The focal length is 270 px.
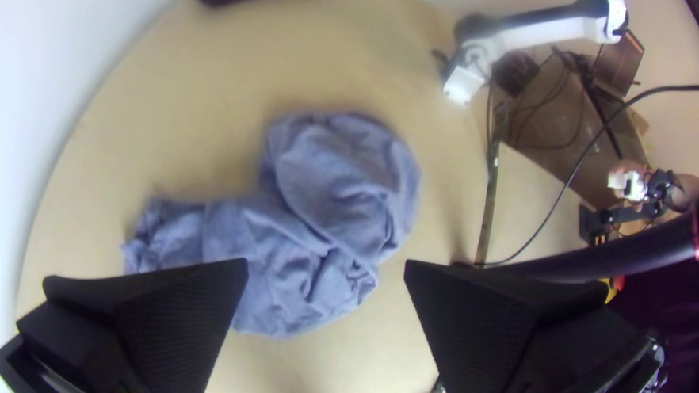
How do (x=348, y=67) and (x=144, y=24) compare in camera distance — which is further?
(x=144, y=24)

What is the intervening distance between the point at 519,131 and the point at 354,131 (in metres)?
0.697

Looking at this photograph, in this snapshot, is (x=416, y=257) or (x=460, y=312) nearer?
(x=460, y=312)

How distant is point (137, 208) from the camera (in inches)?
12.14

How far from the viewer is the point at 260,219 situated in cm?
27.9

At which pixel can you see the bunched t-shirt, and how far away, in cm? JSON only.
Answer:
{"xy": [336, 184], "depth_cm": 31.7}

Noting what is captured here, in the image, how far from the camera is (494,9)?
37.24 inches

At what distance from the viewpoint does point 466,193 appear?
392 mm

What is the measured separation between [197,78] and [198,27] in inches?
6.36

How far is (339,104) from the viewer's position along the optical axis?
1.323 ft

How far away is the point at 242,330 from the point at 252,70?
0.392m

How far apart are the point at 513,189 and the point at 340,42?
1.322 feet

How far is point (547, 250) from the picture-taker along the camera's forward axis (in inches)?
15.34

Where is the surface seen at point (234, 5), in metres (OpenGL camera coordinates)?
(-0.240, 0.421, -0.453)

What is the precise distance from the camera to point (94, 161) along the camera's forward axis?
0.313m

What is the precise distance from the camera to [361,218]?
298 millimetres

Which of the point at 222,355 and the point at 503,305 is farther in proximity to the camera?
the point at 222,355

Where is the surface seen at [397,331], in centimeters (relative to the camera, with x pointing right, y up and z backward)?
(6.5, -17.3, -31.8)
